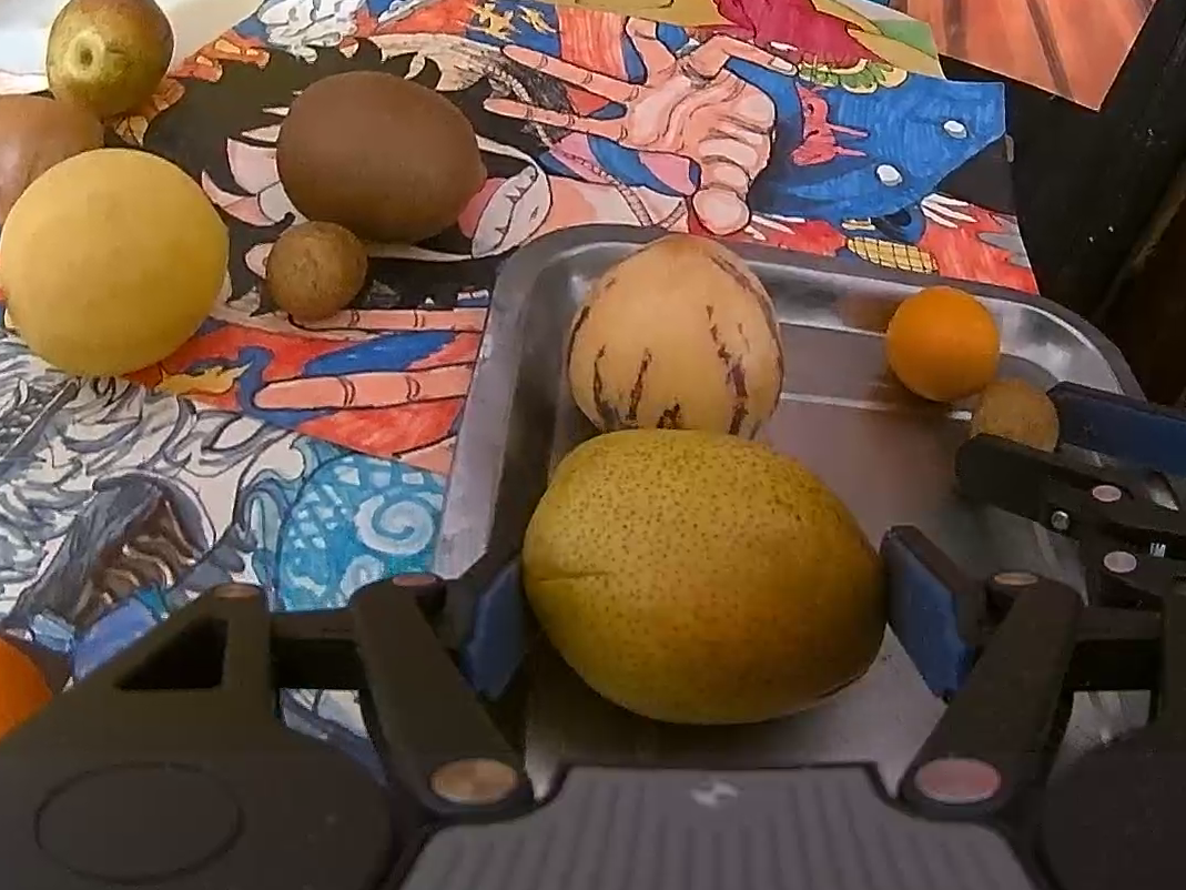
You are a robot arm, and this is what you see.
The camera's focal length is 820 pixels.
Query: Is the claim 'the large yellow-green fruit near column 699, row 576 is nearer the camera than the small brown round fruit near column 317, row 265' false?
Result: No.
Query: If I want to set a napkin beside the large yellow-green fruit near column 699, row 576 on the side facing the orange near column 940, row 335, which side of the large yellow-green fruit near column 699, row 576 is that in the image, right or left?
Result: Right.
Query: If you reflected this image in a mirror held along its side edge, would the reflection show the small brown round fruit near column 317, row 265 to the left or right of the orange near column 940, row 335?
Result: Right.
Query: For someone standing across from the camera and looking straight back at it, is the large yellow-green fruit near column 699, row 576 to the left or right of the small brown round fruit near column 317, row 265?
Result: Left.
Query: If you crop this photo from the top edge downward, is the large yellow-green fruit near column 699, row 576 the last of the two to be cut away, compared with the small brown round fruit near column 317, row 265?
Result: Yes.
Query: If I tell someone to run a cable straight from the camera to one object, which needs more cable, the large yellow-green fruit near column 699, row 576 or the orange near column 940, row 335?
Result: The orange.
